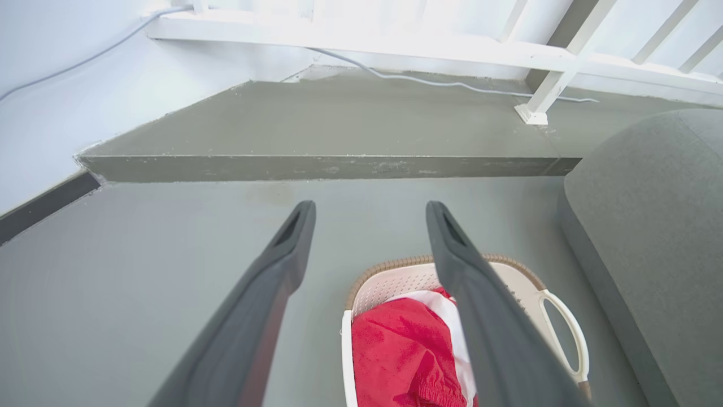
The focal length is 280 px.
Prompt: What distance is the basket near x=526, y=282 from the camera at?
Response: 15.7 inches

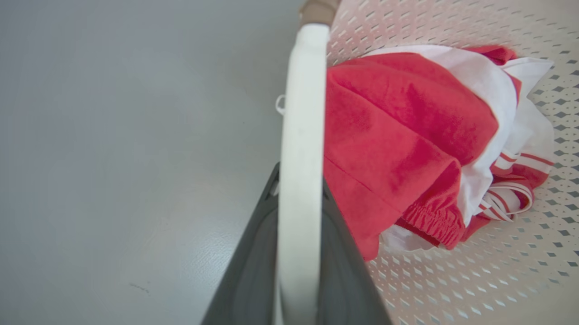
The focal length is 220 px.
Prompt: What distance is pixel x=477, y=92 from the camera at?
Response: 5.7 inches

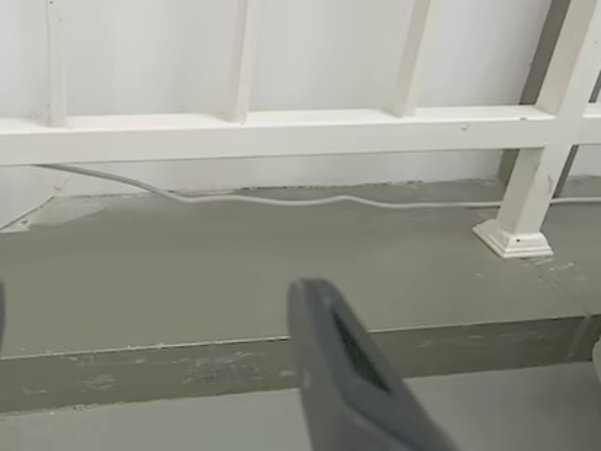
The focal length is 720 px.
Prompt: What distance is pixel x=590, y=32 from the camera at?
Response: 35.1 inches

